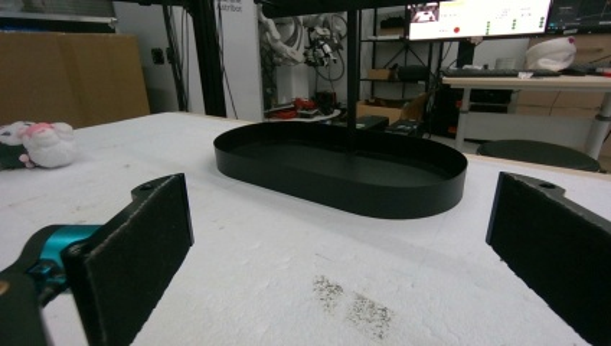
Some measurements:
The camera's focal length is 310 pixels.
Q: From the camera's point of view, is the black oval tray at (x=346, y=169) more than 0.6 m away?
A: no
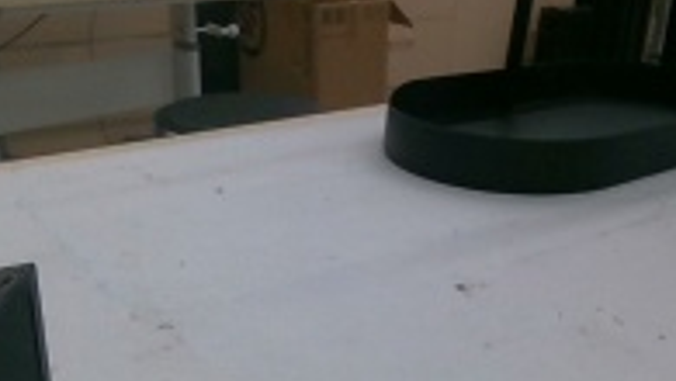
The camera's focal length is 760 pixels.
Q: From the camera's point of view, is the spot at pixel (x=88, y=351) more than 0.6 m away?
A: no
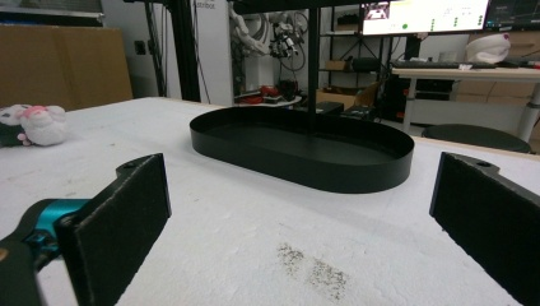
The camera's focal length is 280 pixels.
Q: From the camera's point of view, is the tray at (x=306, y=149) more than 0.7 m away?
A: no
